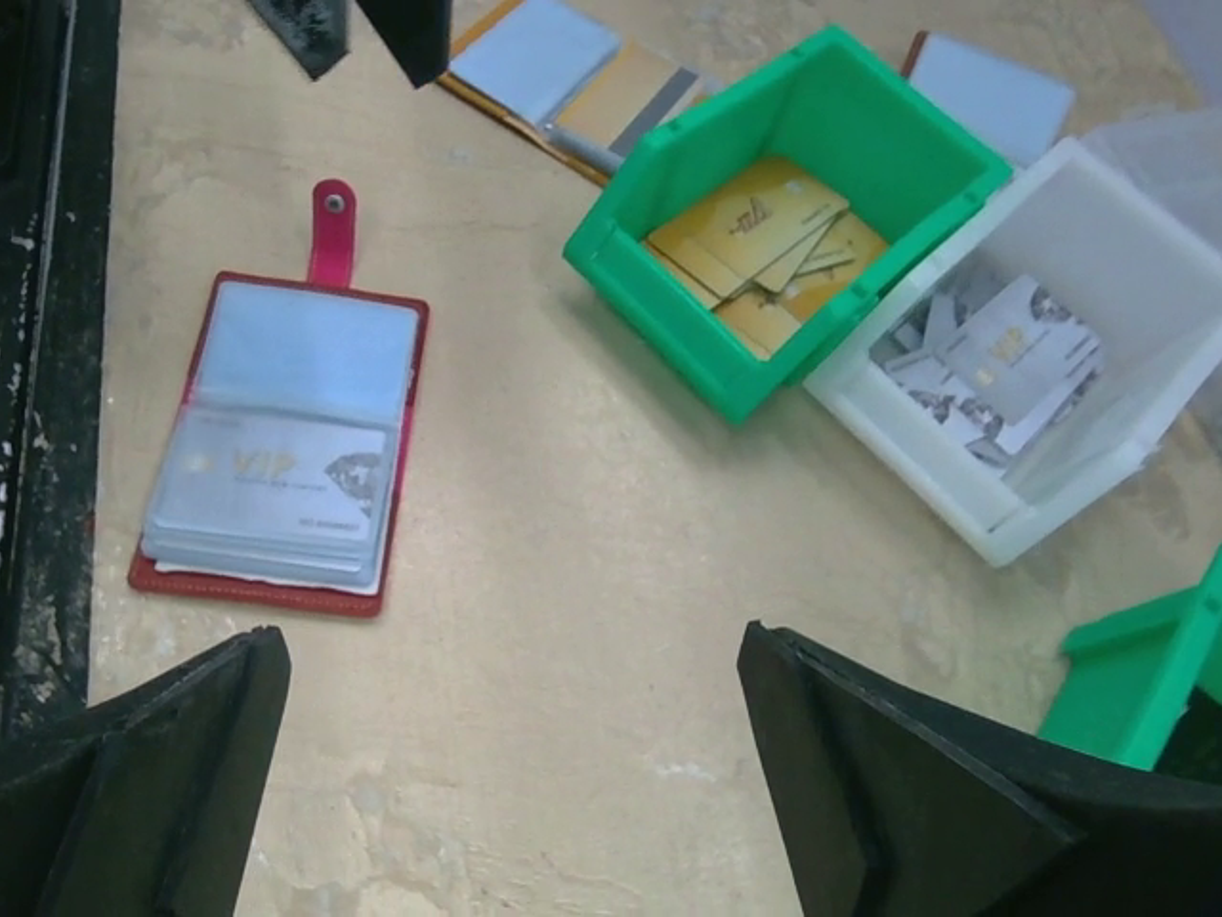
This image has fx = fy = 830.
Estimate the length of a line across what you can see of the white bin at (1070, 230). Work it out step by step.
Real size ≈ 12.1 cm
Edges: (940, 248), (1153, 451)
Size in the image = √((1153 − 940)² + (451 − 248)²) = 294 px
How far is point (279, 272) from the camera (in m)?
0.412
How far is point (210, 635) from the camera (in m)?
0.338
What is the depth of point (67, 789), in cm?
7.7
